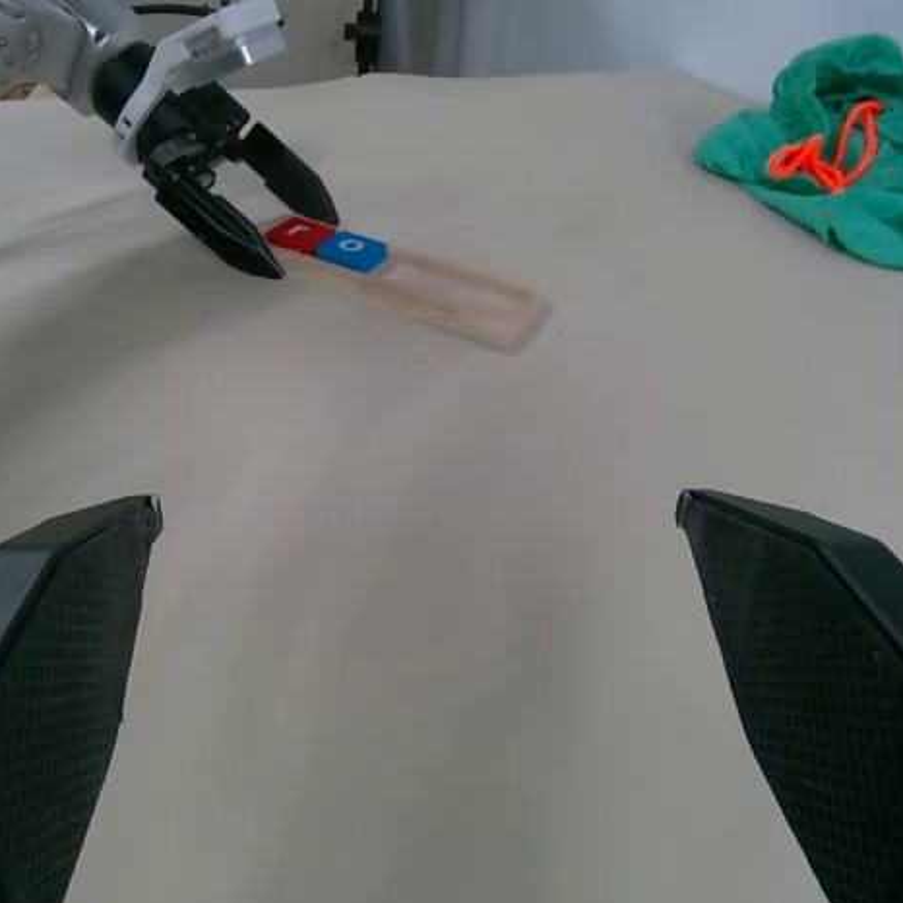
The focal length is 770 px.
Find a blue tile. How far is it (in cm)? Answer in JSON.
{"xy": [361, 252], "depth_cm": 44.4}
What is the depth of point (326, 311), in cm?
40.3
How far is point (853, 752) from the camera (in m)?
0.07
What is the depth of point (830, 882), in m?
0.07
